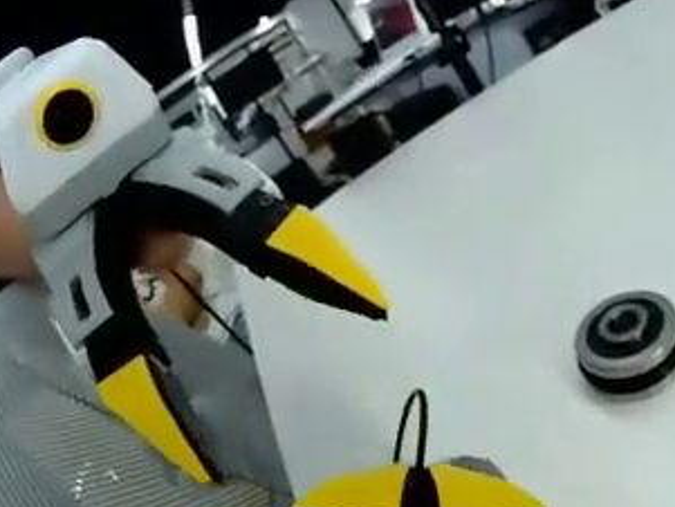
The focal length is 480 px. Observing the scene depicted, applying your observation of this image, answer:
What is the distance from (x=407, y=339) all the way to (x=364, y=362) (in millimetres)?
29

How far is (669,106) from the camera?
0.30 m

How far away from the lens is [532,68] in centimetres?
65.7

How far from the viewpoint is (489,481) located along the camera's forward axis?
91 mm

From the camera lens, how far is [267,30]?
4.52m

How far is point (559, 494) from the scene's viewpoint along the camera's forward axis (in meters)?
0.13

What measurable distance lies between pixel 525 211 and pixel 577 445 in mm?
194

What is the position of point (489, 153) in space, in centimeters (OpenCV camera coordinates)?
(14.8, -9.8, 43.9)

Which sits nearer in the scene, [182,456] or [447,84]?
[182,456]

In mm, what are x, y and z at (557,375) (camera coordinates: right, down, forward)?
(89, 52, 177)

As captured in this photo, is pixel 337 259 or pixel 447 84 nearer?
pixel 337 259

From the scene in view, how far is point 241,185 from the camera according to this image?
180 mm

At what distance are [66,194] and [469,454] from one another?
0.634 ft

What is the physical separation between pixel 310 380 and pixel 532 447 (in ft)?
0.53

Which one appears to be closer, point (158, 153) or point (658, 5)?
point (158, 153)

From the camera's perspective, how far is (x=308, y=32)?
455.7cm

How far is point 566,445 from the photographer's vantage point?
14.7cm

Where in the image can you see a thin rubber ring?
(411, 431)
